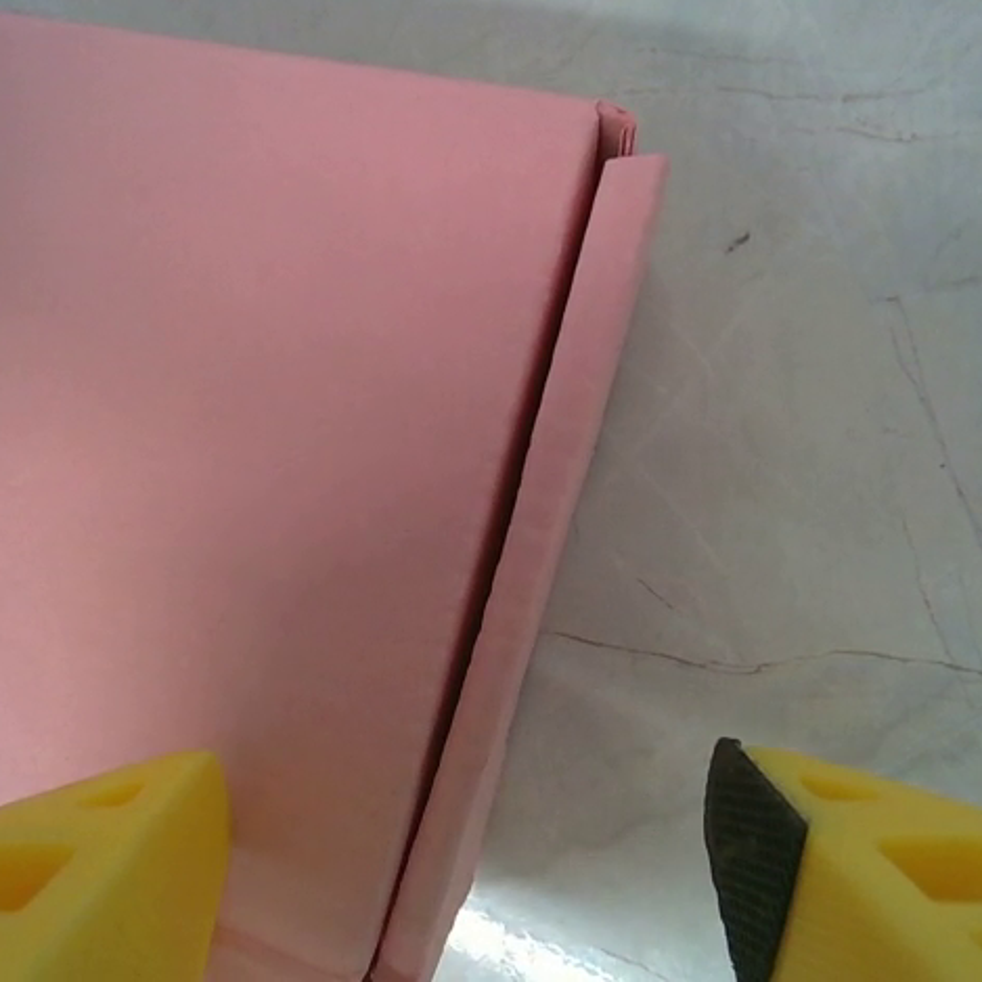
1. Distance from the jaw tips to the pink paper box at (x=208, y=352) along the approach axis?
25 millimeters along the approach axis.
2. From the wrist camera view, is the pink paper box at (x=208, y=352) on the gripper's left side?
Yes.
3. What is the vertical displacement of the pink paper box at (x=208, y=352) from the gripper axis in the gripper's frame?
Looks like 44 millimeters up.
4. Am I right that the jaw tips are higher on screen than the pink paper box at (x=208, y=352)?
No.
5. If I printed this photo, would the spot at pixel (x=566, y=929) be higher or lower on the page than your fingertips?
The spot at pixel (x=566, y=929) is lower in the photo.
